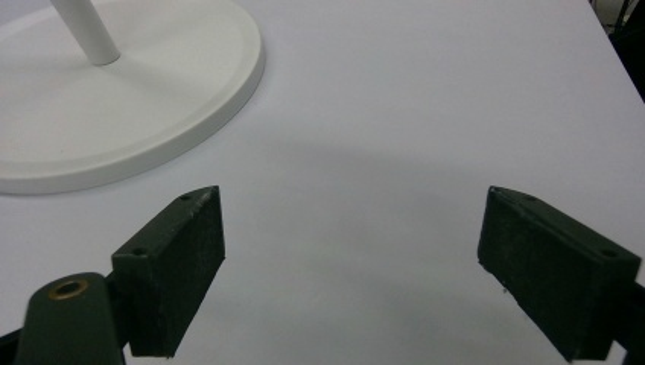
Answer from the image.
> depth of the surface at (263, 161)
Measure in millimeters.
166
> What's the depth of the surface at (46, 161) in this frame? Measure in millimeters.
158
> Along the viewing direction, how far away is the surface at (397, 26)? Measure in millimeters.
248
> Distance of the surface at (37, 155) from the lens? Measure in millimeters.
161
> Need depth of the surface at (148, 61) from the camera. Measure in millimeters.
210
> How much distance separates the camera from the surface at (458, 44)? Measure in millimeters.
231
> Can you tell how far the surface at (157, 259) is from the camera? Measure in millimeters.
61
